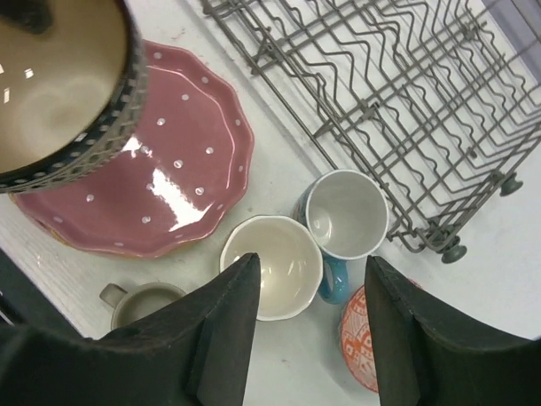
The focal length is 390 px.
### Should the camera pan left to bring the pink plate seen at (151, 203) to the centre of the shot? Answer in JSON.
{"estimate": "yes"}

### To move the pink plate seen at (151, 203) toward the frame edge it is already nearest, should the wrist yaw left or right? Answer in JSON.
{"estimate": "right"}

